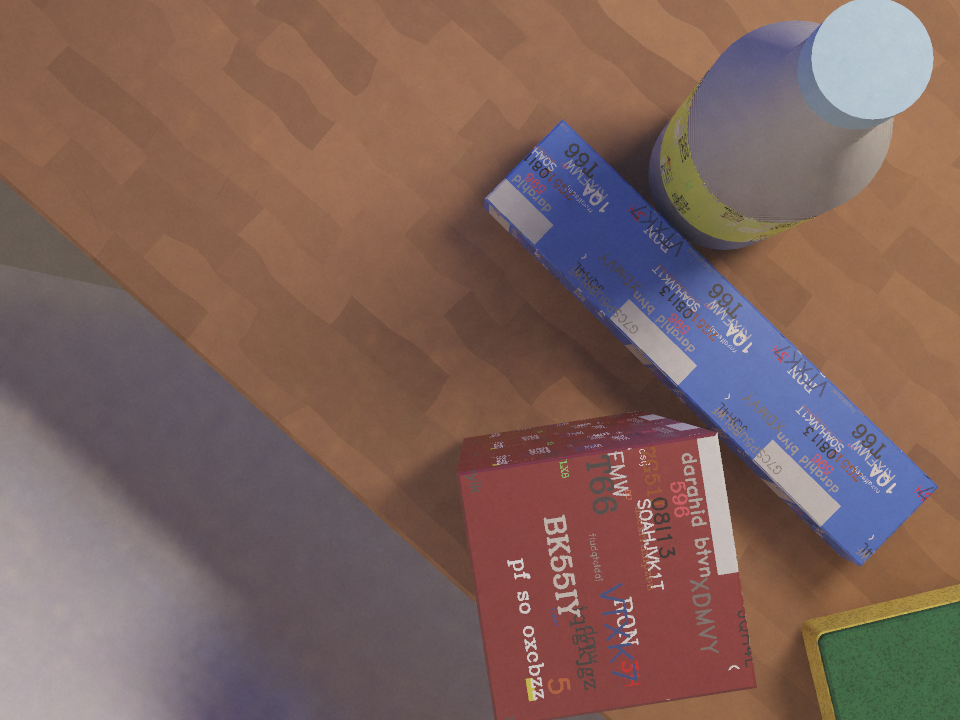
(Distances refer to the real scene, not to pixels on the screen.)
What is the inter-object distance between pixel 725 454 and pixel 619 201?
11.2 centimetres

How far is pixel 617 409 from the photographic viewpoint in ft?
2.009

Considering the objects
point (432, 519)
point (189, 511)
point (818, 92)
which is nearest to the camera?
point (818, 92)

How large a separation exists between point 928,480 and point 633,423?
0.421 feet

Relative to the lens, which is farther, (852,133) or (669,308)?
(669,308)

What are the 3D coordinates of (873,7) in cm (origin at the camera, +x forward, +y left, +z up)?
(38.2, -9.7, 8.7)

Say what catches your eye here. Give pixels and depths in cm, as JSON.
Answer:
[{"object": "bottle", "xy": [788, 123], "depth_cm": 42.4}]

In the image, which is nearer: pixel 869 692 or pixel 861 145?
pixel 861 145

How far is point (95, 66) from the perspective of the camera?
613 millimetres

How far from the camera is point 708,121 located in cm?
46.8

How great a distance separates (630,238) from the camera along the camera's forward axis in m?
0.577

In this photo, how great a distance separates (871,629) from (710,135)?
0.699 ft

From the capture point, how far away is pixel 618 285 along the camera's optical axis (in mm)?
577

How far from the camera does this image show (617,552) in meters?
0.414

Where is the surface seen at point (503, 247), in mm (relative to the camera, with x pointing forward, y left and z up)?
(612, -9, 44)

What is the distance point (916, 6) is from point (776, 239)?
107 mm

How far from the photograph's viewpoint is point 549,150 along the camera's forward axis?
57.7 centimetres

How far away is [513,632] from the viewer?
0.414 meters
